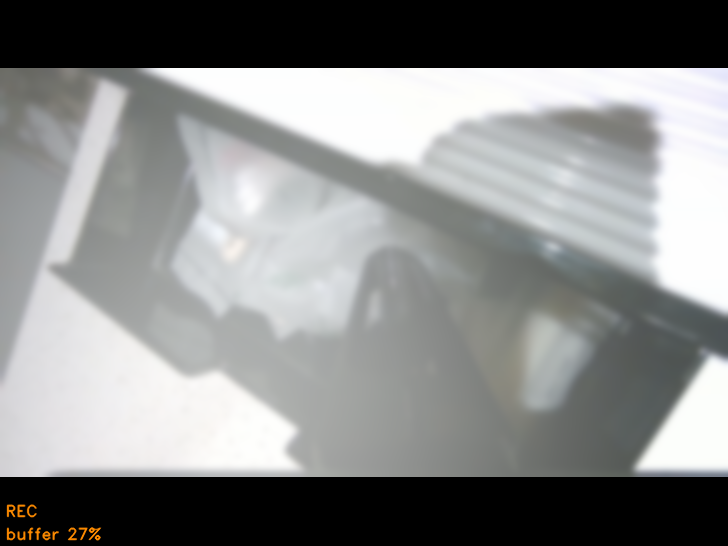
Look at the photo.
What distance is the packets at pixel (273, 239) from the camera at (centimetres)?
Approximately 14.8 cm.
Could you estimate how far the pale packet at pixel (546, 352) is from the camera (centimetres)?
That's 11.1 cm.
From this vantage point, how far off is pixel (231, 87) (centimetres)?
10.9 cm.
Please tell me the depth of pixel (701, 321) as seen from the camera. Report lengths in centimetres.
Looks like 7.1 cm.
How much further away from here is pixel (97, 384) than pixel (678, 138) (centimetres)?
About 14.7 cm further away.
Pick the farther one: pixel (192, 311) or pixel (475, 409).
Pixel (192, 311), it's more distant.
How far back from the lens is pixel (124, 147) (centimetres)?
I'd say 14.8 cm.
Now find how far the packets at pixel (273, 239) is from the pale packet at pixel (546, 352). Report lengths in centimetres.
roughly 10.7 cm
